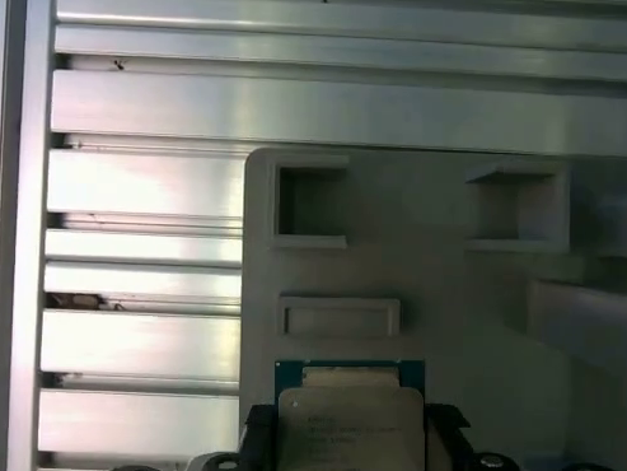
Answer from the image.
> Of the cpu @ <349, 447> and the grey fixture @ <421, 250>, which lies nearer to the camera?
The cpu.
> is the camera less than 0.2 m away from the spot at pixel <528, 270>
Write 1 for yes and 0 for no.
0
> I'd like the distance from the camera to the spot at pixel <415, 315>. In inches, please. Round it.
10 in.
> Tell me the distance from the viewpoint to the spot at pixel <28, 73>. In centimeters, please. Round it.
25 cm.
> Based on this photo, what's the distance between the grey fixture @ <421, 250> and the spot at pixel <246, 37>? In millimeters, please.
136 mm.
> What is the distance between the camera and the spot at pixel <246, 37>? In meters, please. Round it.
0.25 m.
